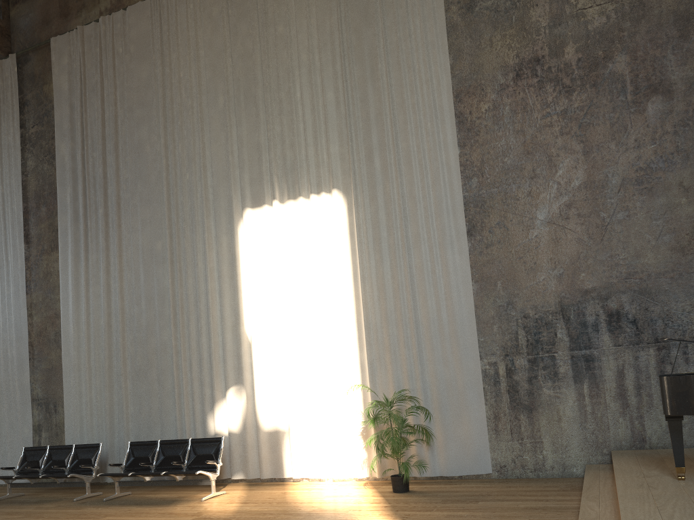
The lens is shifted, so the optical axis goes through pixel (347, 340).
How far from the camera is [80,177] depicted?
11.1 m

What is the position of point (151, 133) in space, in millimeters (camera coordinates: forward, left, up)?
(10577, 3472, 3687)

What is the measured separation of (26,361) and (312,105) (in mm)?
7357

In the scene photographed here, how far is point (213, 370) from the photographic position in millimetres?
9793

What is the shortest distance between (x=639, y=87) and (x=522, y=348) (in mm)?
3672

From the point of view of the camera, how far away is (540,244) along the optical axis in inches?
318

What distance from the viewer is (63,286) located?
443 inches

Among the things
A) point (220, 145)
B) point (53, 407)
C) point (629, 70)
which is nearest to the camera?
point (629, 70)

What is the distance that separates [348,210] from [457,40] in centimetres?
289

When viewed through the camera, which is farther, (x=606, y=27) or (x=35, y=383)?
(x=35, y=383)

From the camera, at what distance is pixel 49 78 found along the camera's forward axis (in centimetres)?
1188

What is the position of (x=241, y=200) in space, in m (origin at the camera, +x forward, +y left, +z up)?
(9.74, 1.72, 2.30)

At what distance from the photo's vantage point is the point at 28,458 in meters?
10.3

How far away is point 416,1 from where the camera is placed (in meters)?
8.76

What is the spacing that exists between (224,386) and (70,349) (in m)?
3.45

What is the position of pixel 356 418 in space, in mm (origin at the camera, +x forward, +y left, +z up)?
(8791, -135, -1147)

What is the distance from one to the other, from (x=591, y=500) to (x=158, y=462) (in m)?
6.31

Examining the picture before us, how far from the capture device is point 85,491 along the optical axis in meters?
10.2

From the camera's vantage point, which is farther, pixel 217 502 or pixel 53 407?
pixel 53 407

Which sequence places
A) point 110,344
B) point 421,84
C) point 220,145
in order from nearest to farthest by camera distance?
1. point 421,84
2. point 220,145
3. point 110,344

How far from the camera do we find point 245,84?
986 cm

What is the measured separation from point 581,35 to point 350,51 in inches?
130

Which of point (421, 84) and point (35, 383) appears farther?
point (35, 383)
